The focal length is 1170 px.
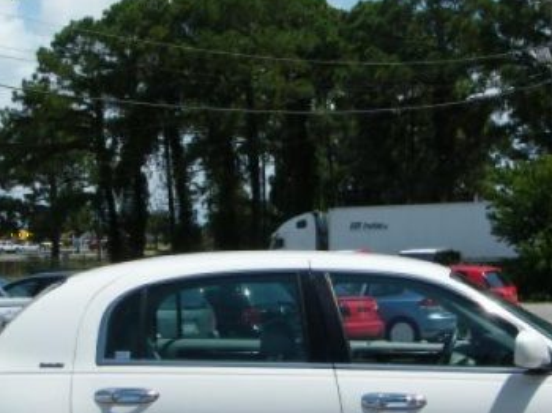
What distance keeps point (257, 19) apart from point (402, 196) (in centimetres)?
1400

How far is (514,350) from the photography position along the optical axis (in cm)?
548

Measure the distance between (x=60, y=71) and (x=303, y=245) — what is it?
25027 mm

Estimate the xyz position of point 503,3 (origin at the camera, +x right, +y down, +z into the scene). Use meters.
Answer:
(12.42, -11.04, 62.90)

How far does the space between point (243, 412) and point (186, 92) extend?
65.6 metres

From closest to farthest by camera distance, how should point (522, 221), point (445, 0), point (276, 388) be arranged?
1. point (276, 388)
2. point (522, 221)
3. point (445, 0)

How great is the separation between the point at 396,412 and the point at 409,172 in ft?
206

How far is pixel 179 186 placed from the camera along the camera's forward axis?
74854 millimetres

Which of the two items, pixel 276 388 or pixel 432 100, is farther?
pixel 432 100

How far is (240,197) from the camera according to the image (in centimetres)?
7553

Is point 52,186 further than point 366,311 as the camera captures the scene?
Yes

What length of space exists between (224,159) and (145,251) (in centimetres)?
834

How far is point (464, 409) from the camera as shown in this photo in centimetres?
540

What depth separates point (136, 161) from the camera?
241 ft

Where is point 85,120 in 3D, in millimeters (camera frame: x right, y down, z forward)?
(-11718, -5327, 72659)

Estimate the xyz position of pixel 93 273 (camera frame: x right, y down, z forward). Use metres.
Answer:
(-0.92, 0.34, 6.01)

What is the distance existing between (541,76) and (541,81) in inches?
10.7

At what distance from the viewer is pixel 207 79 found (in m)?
69.8

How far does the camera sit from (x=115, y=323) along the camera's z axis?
567 cm

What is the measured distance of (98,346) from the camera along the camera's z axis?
5.62 metres

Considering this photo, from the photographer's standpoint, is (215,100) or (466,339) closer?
(466,339)

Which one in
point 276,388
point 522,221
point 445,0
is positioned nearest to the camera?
point 276,388

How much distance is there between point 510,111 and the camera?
6293 centimetres
